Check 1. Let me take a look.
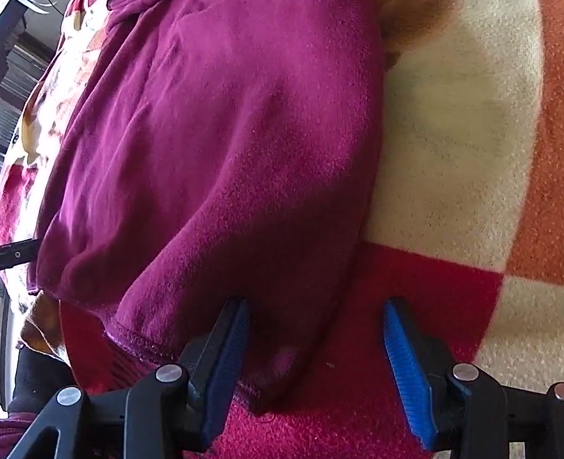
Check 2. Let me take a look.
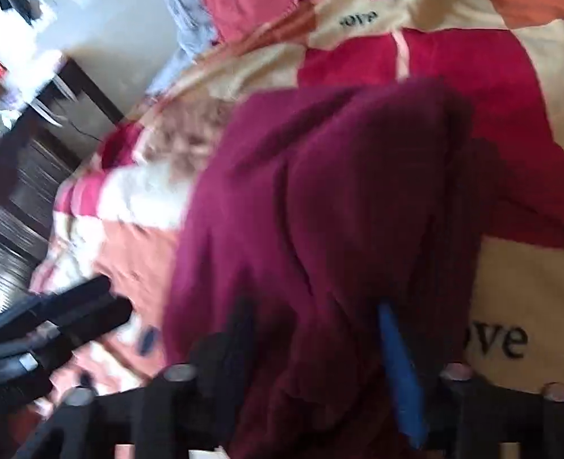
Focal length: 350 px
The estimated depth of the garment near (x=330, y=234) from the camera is 0.122 m.
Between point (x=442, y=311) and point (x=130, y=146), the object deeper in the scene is point (x=130, y=146).
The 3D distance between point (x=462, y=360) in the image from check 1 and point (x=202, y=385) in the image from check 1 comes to 0.089 m.
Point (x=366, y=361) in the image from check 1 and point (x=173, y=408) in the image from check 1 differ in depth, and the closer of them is point (x=173, y=408) in the image from check 1.
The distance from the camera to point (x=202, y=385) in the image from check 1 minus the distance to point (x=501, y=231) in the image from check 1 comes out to -0.036 m.
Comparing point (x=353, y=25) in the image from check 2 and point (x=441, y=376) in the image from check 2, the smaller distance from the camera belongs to point (x=441, y=376) in the image from check 2.
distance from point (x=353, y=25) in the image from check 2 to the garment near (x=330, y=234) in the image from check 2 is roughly 0.372 m
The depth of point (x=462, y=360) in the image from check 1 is 0.107 m.
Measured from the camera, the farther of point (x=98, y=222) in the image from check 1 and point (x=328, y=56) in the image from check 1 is point (x=98, y=222) in the image from check 1.
